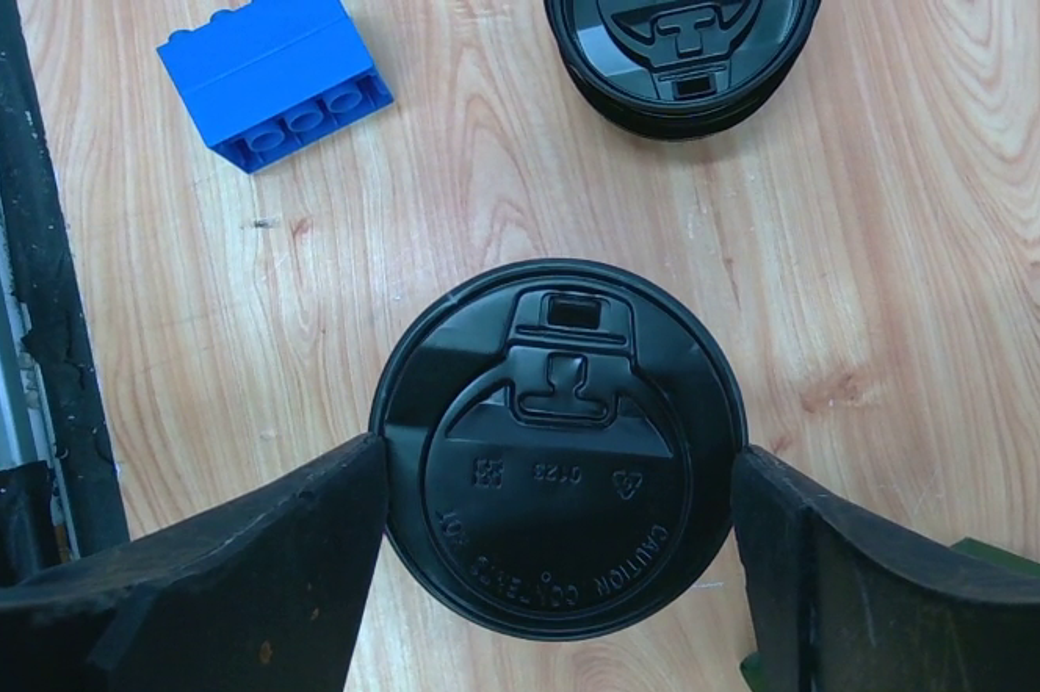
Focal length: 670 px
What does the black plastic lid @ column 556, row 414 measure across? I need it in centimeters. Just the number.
7.4
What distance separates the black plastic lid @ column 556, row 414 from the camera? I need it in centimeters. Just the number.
13.7
